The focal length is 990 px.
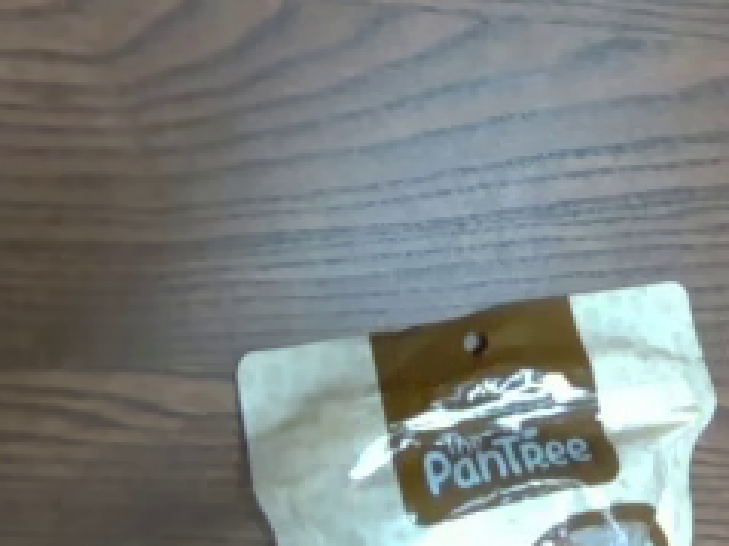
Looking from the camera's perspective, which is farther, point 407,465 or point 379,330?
point 379,330

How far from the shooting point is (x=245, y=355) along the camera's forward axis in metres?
0.320

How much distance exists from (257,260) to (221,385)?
0.041m

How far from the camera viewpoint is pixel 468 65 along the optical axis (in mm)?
330

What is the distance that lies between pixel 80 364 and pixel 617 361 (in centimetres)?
17.1

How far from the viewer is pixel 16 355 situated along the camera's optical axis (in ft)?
1.029

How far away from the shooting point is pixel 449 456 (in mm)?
303

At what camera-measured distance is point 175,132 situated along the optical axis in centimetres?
32.0

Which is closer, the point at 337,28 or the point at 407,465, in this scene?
the point at 407,465

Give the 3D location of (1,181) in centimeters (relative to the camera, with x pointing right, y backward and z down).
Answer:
(-10.9, -31.4, -2.7)

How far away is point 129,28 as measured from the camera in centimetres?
31.9

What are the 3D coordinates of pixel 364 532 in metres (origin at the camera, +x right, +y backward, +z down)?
(0.000, -0.301, 0.079)

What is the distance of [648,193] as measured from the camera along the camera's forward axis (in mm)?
336

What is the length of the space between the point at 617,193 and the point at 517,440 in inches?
3.67

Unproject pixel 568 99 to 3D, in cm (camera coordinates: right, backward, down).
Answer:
(6.9, -33.3, -5.8)

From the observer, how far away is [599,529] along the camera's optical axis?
1.000ft

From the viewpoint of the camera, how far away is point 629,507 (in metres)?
0.306

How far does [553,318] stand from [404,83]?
0.091 metres

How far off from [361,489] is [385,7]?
0.154 m

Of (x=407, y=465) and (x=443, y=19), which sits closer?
(x=407, y=465)

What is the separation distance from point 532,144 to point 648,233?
0.051 meters
